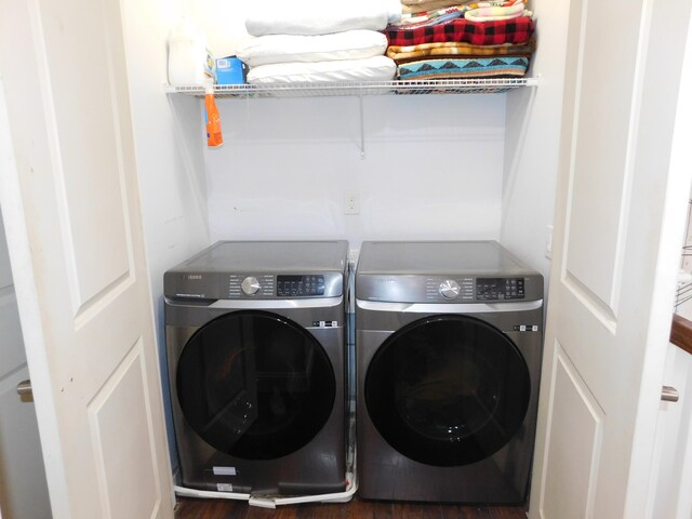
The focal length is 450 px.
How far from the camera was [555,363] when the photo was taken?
1292mm

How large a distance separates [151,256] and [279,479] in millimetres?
943

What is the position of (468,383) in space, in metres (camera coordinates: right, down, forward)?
(0.42, 0.42, 1.52)

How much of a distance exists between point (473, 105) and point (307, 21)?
0.83 metres

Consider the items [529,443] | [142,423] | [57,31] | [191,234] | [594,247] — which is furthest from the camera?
[191,234]

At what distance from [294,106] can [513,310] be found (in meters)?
1.30

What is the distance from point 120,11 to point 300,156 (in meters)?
1.01

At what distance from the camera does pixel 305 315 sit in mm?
1493

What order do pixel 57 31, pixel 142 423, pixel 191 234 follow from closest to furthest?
pixel 57 31 → pixel 142 423 → pixel 191 234

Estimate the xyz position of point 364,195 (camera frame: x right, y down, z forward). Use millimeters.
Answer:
(89, -303, 2115)

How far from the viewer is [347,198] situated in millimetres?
2115

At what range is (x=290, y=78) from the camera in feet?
5.33

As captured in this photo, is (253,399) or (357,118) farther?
(357,118)

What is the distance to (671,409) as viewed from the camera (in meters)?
1.01

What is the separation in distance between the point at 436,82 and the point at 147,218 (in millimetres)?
1147

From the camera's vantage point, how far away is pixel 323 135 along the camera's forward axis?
207 centimetres

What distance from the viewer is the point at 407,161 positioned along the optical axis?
6.81ft

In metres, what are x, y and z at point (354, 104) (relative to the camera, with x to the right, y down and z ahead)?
(0.04, -0.70, 2.03)

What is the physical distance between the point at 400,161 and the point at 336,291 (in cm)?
85

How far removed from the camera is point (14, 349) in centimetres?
123

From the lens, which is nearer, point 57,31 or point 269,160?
point 57,31

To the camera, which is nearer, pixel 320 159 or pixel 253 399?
pixel 253 399

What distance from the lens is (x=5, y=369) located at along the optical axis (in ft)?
3.93
